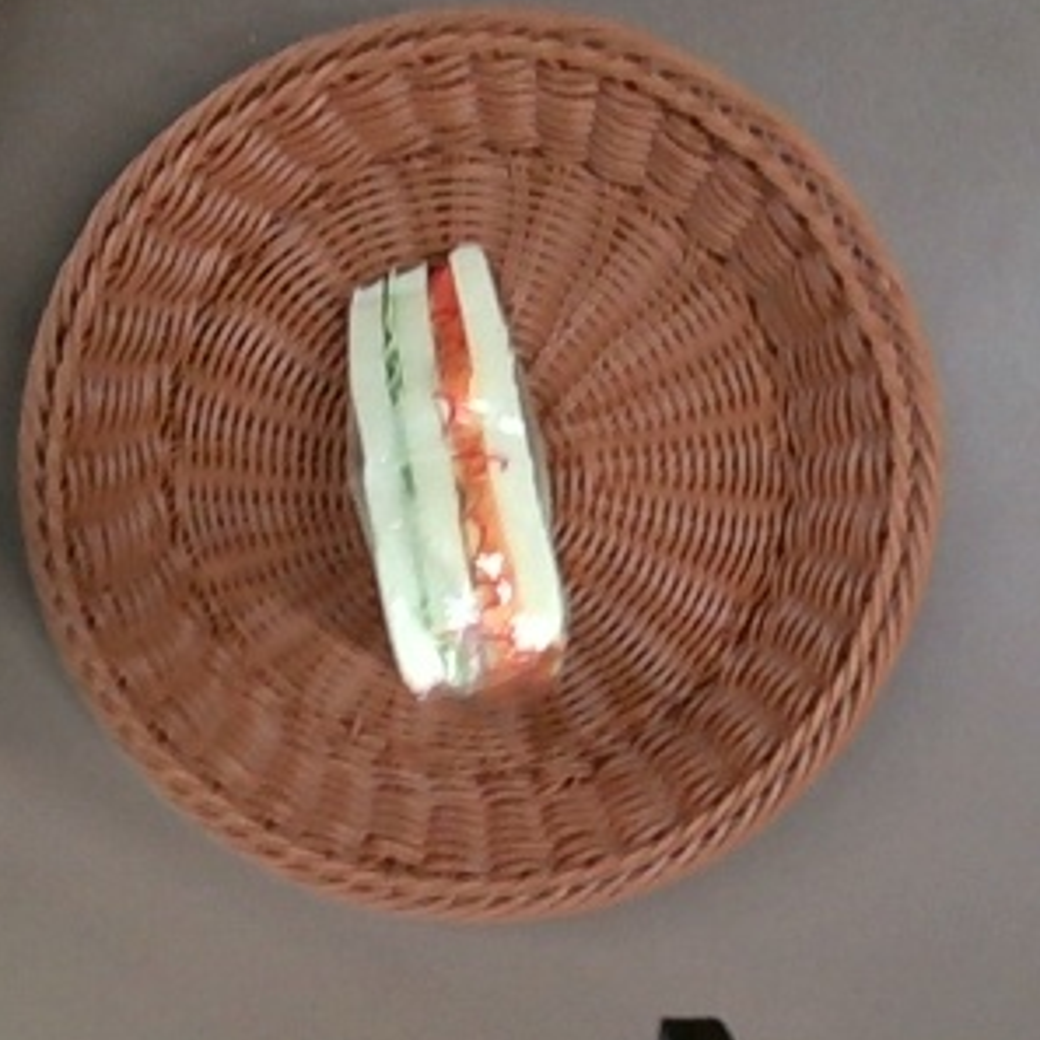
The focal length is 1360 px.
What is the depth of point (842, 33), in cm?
44.9
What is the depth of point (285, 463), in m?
0.482
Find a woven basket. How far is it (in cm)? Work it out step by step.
Position in the image: (719, 344)
Edges: (22, 463), (936, 463)
Apparent size = 936 − 22 = 914 px
Actual size ≈ 29.2 cm
Distance = focal length × actual size / apparent size = 1360 × 29.2 / 914 = 43.4 cm
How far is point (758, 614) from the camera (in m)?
0.477
